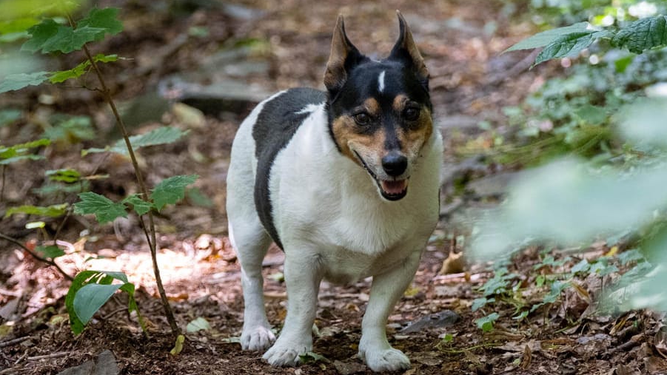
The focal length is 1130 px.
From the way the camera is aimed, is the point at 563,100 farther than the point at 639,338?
Yes

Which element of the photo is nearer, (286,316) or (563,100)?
(286,316)

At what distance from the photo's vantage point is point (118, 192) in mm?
7627

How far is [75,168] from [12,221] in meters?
0.70

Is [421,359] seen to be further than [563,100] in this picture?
No

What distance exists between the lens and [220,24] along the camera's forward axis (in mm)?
11641

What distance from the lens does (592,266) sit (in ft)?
18.5

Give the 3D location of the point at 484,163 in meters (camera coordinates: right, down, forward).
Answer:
(1.02, -0.16, 7.78)

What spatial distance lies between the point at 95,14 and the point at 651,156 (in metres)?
3.12

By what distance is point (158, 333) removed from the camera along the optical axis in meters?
5.35

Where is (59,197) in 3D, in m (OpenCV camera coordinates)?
(-1.86, 0.06, 7.55)

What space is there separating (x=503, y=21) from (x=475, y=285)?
5744mm

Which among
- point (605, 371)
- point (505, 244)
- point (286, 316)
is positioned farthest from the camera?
point (286, 316)

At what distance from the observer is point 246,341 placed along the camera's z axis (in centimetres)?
544

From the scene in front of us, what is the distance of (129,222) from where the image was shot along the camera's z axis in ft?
24.0

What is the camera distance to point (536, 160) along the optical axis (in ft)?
24.3

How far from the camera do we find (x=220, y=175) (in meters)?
8.21

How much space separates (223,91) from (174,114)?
47 centimetres

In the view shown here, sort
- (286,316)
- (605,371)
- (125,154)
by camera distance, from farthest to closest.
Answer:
(125,154)
(286,316)
(605,371)

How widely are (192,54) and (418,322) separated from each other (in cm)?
566

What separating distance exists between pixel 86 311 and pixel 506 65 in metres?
5.96

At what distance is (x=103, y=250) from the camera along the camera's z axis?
22.4ft

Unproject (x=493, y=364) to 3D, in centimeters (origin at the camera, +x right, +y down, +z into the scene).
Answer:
(71, 79, 504)
